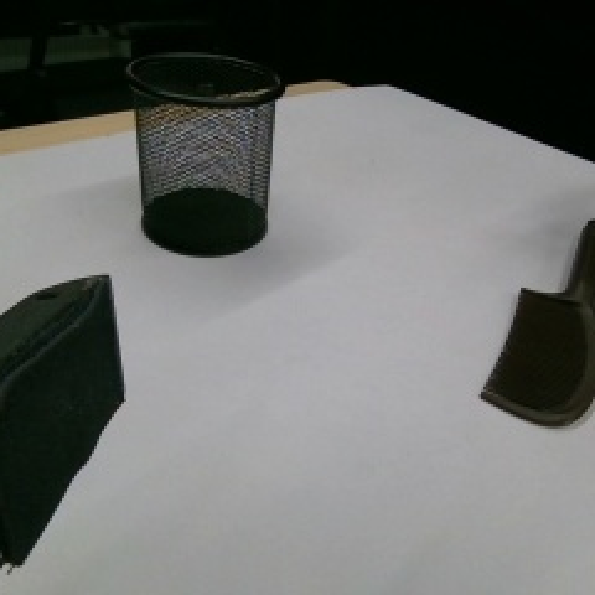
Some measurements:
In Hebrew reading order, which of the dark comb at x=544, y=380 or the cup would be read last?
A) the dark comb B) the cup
B
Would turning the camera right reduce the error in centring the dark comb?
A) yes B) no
A
